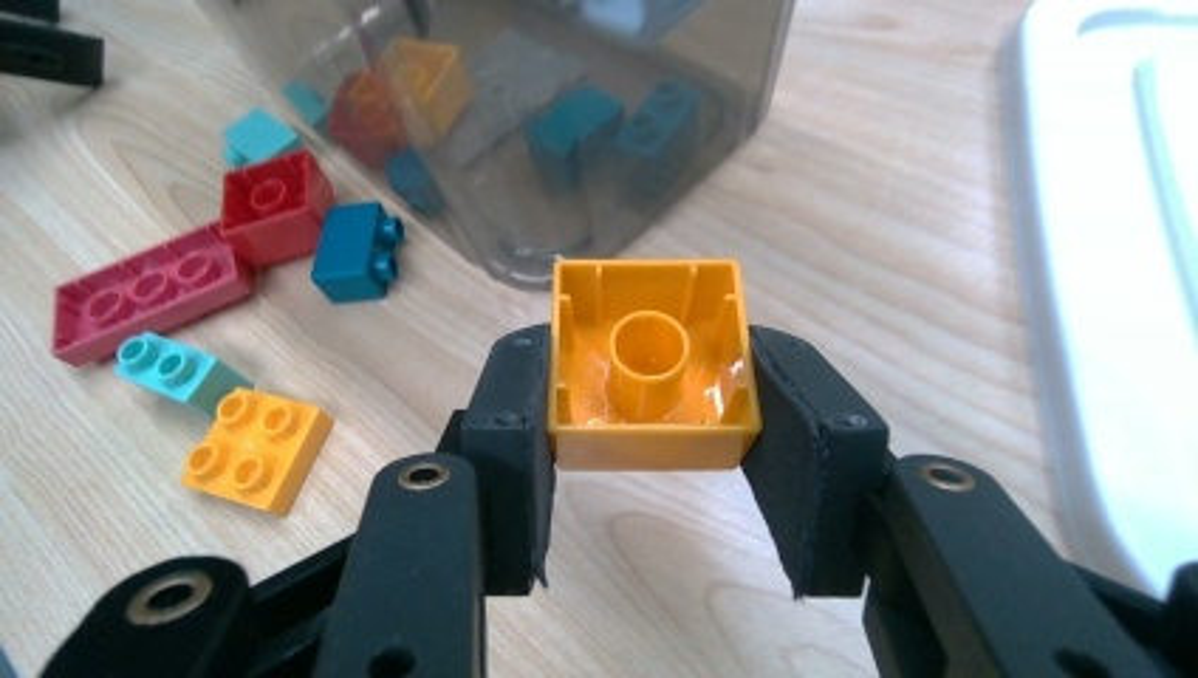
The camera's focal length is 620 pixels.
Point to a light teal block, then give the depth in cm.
(173, 368), 18.2 centimetres

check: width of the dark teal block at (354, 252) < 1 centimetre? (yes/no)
no

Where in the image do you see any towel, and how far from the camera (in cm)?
I can't tell, because I don't see any towel.

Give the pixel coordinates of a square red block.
(275, 207)

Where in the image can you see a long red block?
(153, 292)

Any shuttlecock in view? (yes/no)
no

